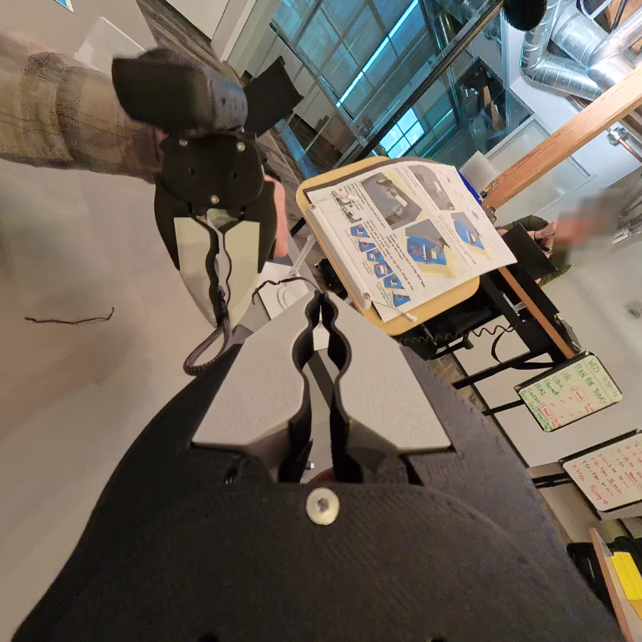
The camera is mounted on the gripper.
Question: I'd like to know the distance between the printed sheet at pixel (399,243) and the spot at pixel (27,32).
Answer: 99.5 cm

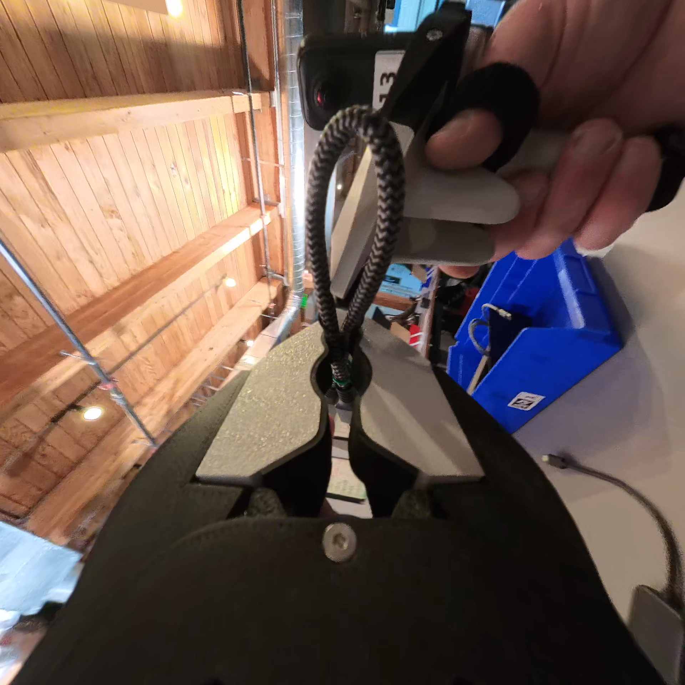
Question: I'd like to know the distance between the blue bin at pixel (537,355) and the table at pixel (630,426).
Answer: 10.0 cm

